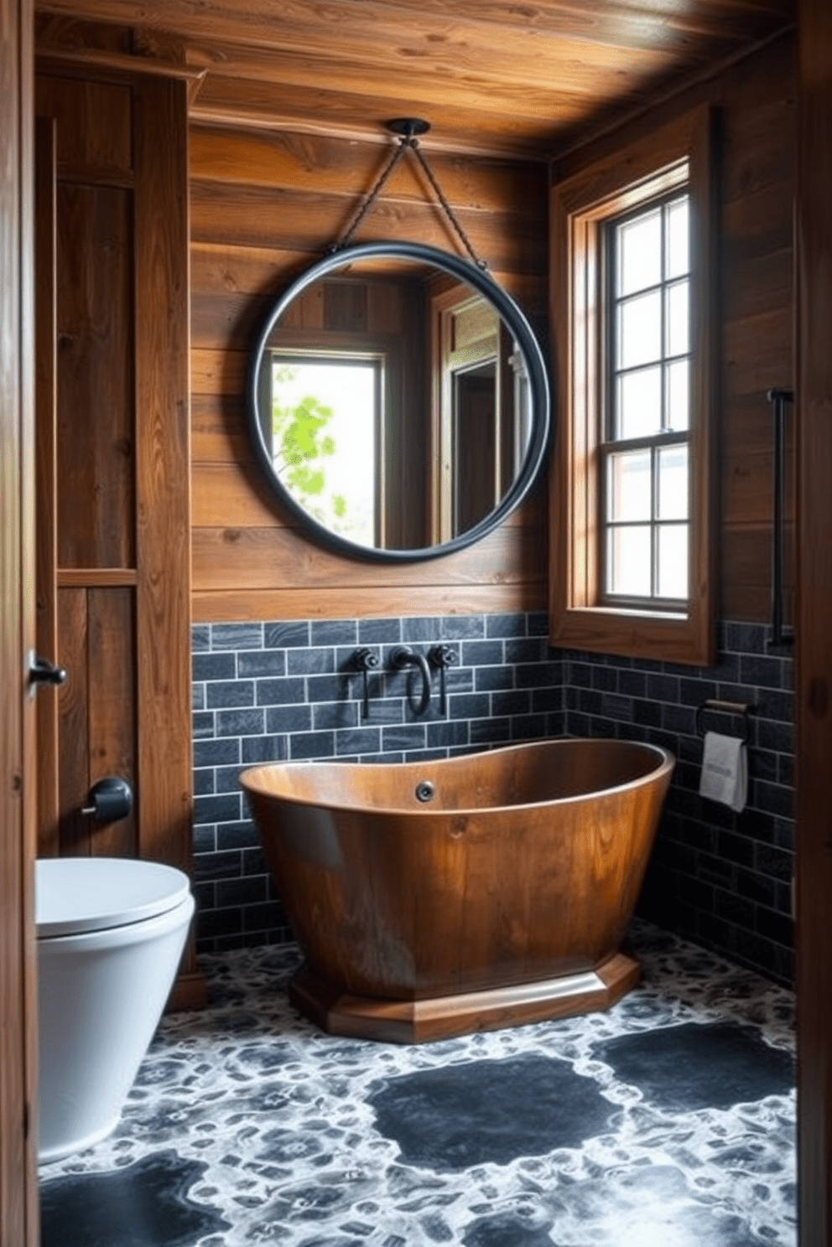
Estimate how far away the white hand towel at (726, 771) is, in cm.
341.6
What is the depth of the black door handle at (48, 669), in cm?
164.4
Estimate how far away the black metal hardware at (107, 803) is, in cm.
322.7
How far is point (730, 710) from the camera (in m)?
3.438
